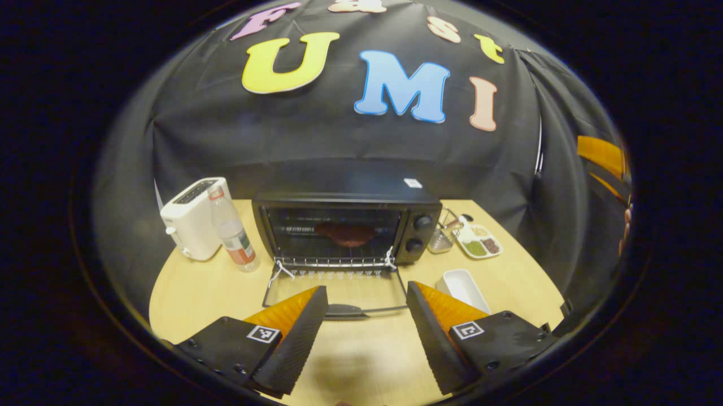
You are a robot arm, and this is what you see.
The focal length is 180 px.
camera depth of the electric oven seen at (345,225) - 410 millimeters
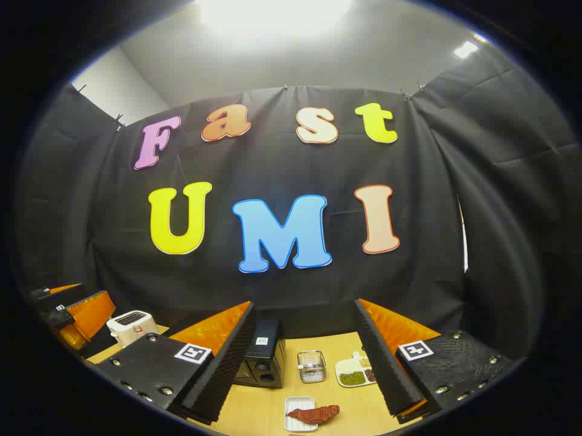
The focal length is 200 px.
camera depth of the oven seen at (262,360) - 322 millimeters
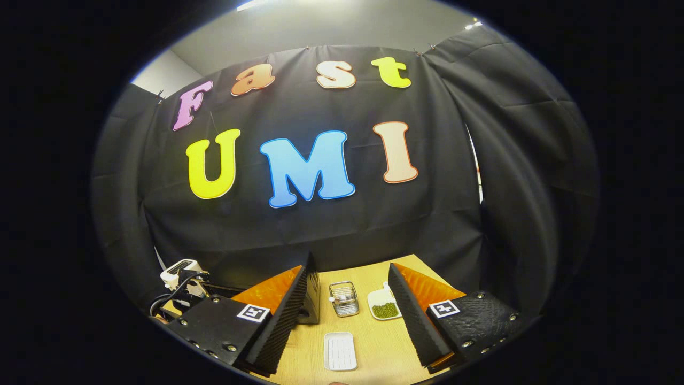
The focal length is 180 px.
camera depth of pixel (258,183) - 618 millimeters
